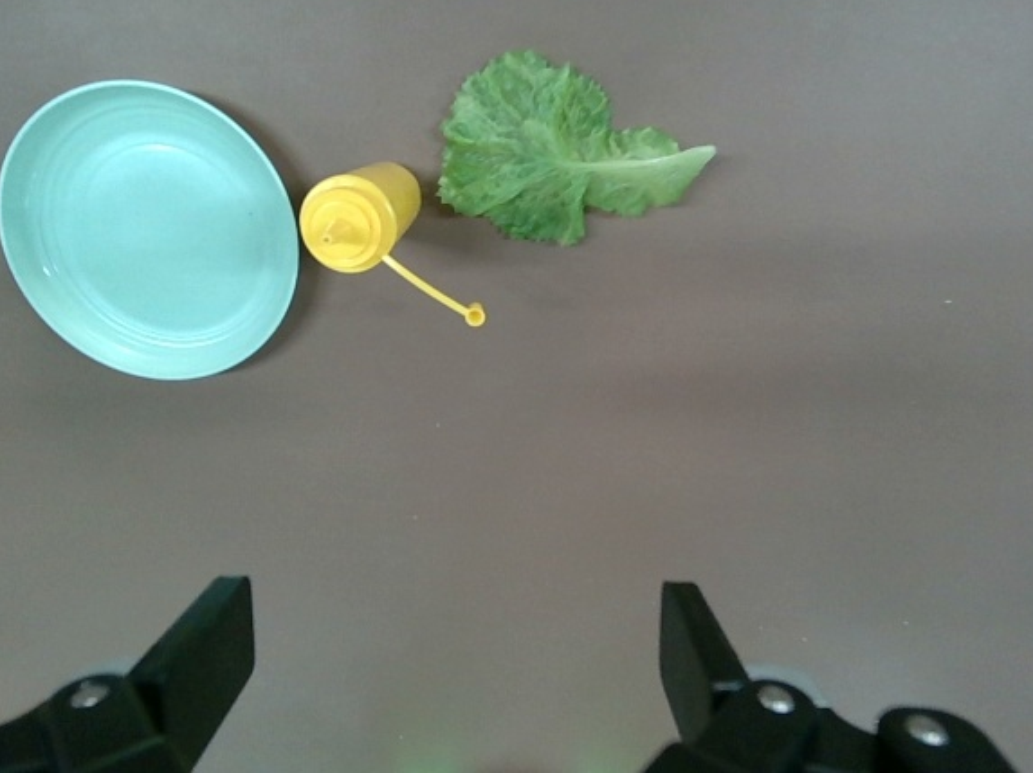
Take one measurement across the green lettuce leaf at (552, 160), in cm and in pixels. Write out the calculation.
Actual span ≈ 14.1 cm
Opposite edges: (453, 104), (643, 211)
Span in the image = √((643 − 453)² + (211 − 104)²) = 218 px
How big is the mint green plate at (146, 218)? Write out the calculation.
Actual span ≈ 19.8 cm
Opposite edges: (33, 115), (261, 343)
Span in the image = √((261 − 33)² + (343 − 115)²) = 322 px
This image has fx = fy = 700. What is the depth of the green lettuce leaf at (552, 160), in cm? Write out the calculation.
Distance = focal length × actual span ÷ span in the image = 700 × 14.1 ÷ 218 = 45.3 cm
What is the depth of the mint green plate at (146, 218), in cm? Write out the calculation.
Distance = focal length × actual span ÷ span in the image = 700 × 19.8 ÷ 322 = 43.0 cm
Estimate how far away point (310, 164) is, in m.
0.47
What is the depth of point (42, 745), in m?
0.10
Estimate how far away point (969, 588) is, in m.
0.57
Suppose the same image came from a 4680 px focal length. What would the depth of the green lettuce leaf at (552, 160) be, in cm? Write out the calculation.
Distance = focal length × actual span ÷ span in the image = 4680 × 14.1 ÷ 218 = 302.7 cm
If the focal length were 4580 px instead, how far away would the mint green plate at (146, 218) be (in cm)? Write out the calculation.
Distance = focal length × actual span ÷ span in the image = 4580 × 19.8 ÷ 322 = 281.6 cm
